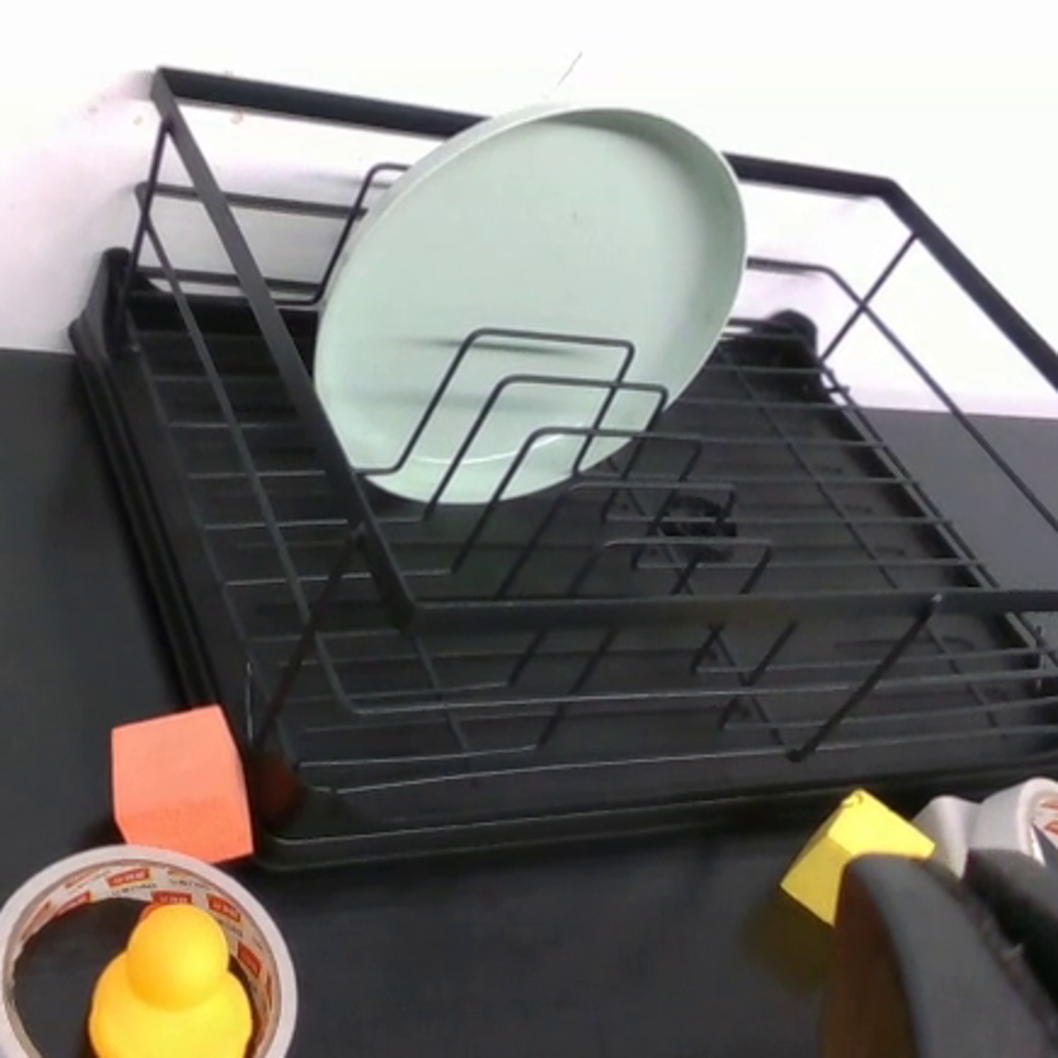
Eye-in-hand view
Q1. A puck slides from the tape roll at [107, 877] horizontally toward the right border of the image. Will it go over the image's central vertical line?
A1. yes

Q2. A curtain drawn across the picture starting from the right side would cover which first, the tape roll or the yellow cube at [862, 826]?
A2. the yellow cube

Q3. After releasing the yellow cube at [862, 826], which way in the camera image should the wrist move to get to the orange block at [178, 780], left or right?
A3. left

